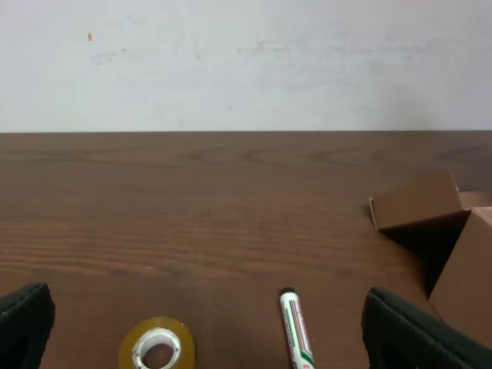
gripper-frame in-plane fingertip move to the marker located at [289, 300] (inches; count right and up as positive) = 2.8, -5.3
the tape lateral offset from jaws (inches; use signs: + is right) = -1.3
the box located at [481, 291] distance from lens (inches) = 8.8
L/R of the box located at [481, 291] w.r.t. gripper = right
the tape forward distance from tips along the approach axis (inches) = 4.2
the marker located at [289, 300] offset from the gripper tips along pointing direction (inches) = 5.3
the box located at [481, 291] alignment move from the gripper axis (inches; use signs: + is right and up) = 7.4, -3.6
